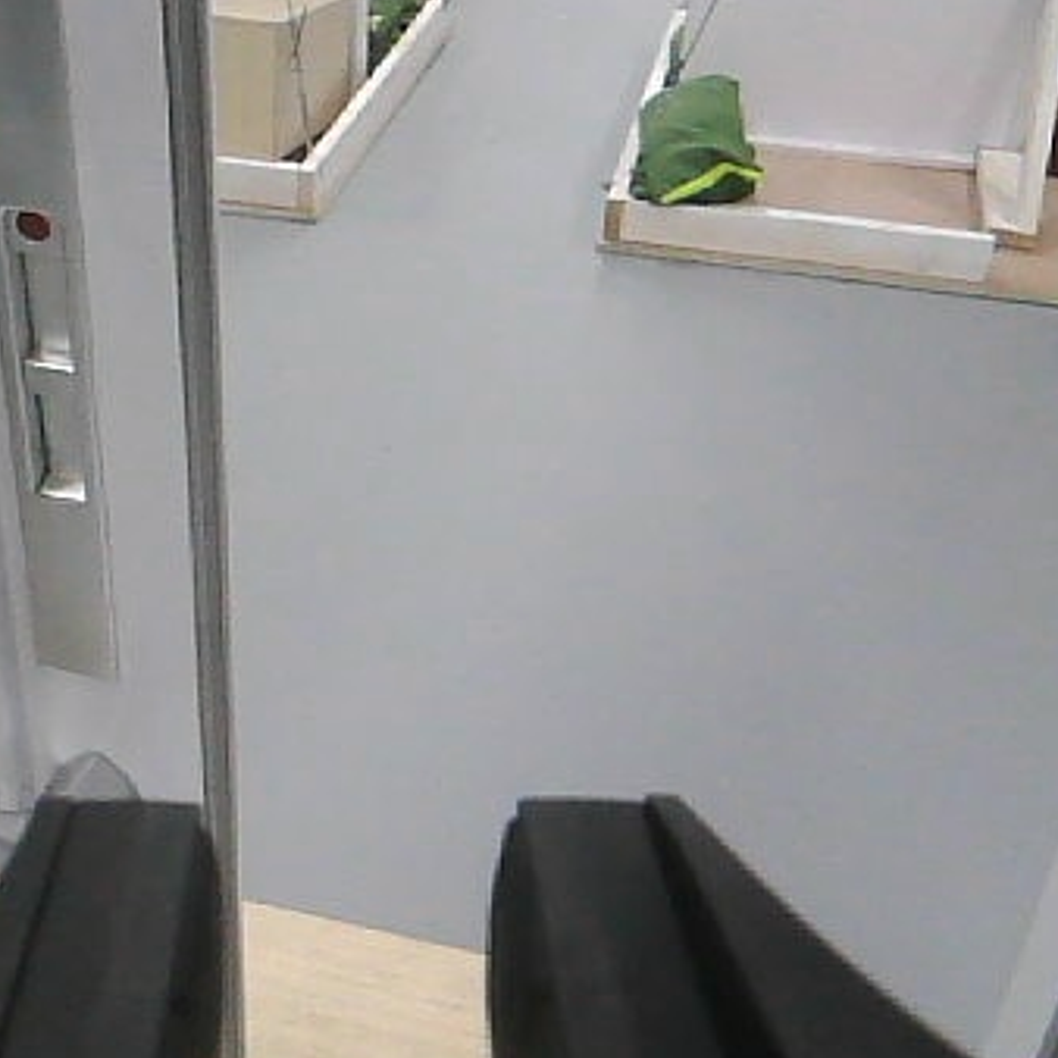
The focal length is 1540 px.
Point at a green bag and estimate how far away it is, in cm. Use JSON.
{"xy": [696, 154], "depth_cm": 252.3}
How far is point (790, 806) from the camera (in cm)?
153.0
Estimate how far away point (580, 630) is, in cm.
173.5
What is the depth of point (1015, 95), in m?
2.773
